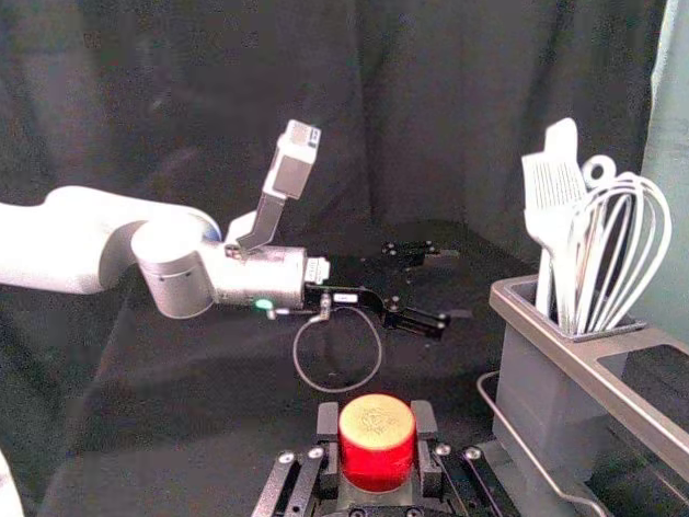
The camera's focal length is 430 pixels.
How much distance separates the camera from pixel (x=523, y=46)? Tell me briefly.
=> In camera coordinates, pixel (x=523, y=46) has a depth of 0.734 m.
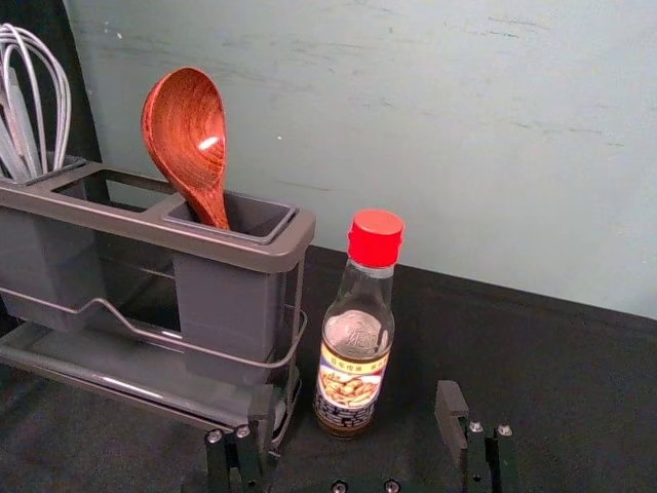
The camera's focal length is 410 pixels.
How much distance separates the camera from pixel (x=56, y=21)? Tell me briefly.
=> In camera coordinates, pixel (x=56, y=21) has a depth of 0.718 m.
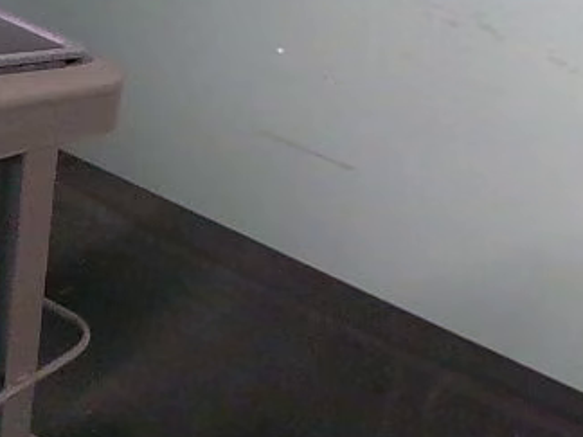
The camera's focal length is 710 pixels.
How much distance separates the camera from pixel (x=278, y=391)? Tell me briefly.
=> In camera coordinates, pixel (x=278, y=391) has a depth of 0.338 m.
